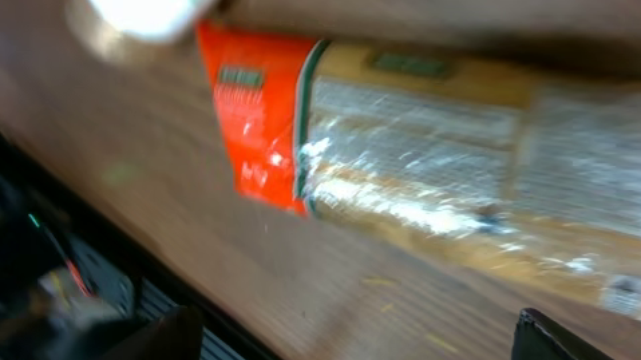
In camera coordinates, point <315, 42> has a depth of 17 cm.
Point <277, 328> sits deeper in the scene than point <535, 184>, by 20 cm.
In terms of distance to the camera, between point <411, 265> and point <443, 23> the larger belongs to point <411, 265>.
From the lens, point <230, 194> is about 28 cm away.
